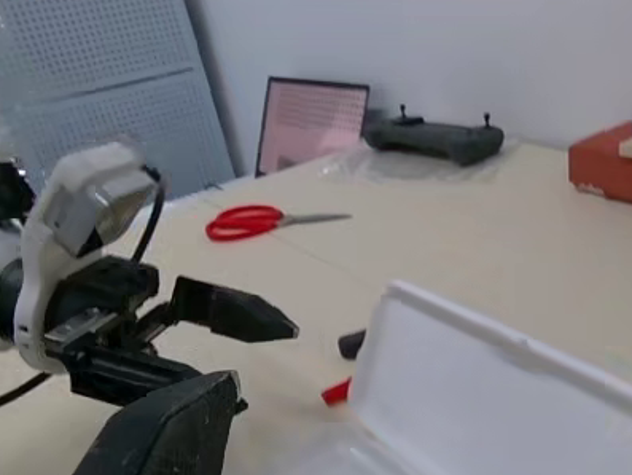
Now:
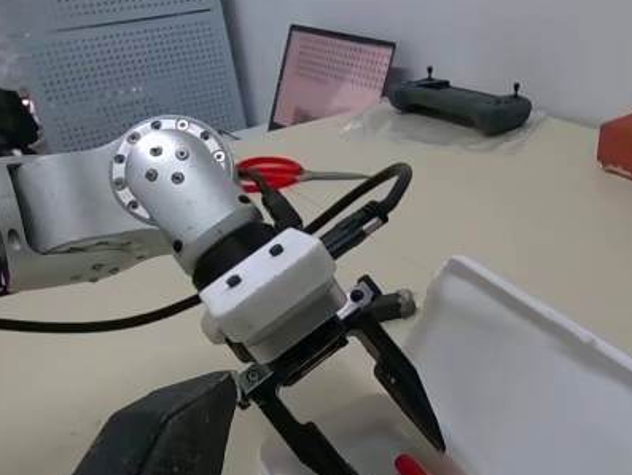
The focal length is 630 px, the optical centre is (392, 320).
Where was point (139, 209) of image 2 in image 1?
moved
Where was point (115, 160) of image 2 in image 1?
moved
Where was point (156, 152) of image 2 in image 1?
moved
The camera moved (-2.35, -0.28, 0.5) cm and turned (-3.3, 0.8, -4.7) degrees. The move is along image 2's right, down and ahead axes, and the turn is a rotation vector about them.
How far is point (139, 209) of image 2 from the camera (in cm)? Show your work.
In image 1: it moved, so can't triangulate
Estimated depth ≈ 28.1 cm
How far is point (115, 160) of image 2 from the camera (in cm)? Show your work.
In image 1: it moved, so can't triangulate
Estimated depth ≈ 28.0 cm
